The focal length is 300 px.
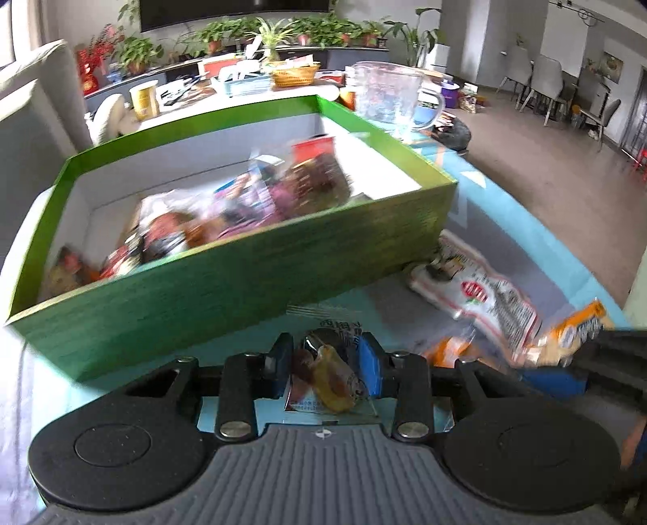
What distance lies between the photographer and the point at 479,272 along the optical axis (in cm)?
19.2

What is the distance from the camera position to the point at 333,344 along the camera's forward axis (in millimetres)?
148

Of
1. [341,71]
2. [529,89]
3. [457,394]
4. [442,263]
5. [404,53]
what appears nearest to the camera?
[457,394]

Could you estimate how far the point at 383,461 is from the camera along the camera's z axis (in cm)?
5.0

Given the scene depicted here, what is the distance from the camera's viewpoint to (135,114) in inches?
30.44

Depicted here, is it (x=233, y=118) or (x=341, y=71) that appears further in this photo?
(x=341, y=71)

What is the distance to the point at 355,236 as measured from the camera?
15.8 centimetres

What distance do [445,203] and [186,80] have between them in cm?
112.8

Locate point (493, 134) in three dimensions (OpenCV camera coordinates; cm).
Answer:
(137.2, -109.3, 197.5)

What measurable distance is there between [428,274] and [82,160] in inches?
12.71

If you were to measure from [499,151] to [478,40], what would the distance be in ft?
8.37

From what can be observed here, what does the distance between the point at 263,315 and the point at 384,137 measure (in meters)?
0.16

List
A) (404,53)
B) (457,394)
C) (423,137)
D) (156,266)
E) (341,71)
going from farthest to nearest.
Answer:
(404,53)
(341,71)
(423,137)
(156,266)
(457,394)

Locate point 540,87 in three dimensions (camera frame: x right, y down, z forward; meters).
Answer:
(2.608, -2.191, 2.422)

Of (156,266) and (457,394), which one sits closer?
(457,394)

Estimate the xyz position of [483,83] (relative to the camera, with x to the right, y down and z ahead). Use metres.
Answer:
(2.267, -2.632, 3.230)

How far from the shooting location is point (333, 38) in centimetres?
199.9

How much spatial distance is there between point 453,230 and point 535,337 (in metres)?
0.12

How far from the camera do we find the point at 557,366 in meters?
0.11

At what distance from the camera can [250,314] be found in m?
0.16

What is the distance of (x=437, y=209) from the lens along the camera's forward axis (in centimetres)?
17.7

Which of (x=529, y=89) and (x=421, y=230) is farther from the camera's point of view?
(x=529, y=89)

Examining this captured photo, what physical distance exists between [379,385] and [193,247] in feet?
0.44
